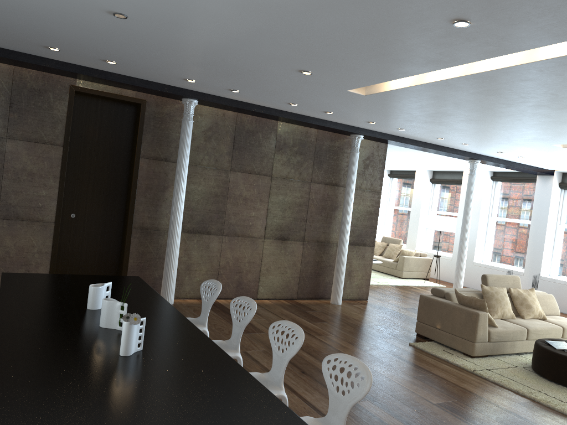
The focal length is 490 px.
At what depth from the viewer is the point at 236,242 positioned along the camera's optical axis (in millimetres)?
7678

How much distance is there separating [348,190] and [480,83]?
3.80 meters

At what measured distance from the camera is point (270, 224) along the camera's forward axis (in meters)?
7.94

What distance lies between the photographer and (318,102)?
647 cm

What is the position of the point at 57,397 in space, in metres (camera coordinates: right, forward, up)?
(-0.95, 2.07, -0.78)

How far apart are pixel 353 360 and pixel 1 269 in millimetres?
5202

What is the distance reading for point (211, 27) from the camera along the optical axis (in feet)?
13.2

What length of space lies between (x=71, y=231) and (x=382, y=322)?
15.3 ft

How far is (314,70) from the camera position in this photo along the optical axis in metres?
4.95

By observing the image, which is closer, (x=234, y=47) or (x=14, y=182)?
(x=234, y=47)

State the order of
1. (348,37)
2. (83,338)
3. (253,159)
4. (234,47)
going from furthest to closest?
(253,159)
(234,47)
(348,37)
(83,338)

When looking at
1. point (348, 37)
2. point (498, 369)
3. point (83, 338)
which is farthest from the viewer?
point (498, 369)

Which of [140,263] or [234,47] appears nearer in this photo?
[234,47]

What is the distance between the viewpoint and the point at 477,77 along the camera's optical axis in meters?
4.51

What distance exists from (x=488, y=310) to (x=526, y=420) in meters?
2.56

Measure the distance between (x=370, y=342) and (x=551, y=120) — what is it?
349 centimetres

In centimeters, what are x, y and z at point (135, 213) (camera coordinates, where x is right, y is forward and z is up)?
(-207, 690, -2)

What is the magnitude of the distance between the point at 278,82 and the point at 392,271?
829 cm

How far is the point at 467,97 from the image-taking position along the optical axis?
5.28 m

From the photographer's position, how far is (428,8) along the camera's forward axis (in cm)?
314

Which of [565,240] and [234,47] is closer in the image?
[234,47]

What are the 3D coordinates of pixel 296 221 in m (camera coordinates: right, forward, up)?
(0.22, 8.18, -0.15)

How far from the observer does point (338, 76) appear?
16.6ft
